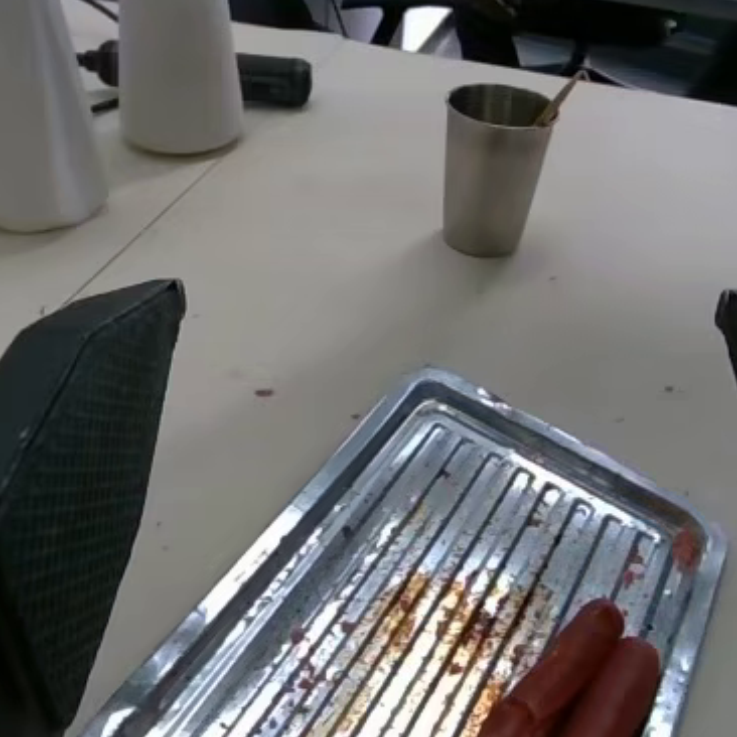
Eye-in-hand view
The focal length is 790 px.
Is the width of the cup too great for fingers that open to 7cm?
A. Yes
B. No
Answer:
B
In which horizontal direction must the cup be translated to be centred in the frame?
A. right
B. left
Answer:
B
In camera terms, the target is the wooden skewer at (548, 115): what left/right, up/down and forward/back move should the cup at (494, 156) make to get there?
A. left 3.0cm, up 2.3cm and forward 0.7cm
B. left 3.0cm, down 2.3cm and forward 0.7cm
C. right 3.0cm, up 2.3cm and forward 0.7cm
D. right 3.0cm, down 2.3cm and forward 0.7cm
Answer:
C
